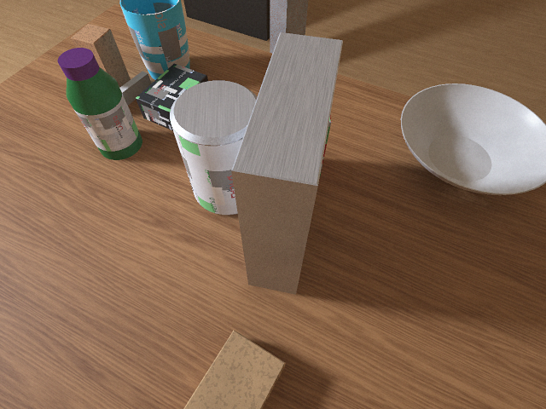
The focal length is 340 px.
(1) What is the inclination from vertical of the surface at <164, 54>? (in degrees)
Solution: 4°
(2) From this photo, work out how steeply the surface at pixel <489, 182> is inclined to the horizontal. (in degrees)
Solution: 35°
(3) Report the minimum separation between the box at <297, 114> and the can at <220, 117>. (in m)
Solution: 0.009 meters
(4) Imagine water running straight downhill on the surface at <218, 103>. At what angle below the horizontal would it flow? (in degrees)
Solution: 0°
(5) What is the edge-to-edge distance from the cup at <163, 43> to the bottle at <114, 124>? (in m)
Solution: 0.084 meters
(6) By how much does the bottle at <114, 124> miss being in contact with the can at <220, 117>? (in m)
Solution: 0.081 meters
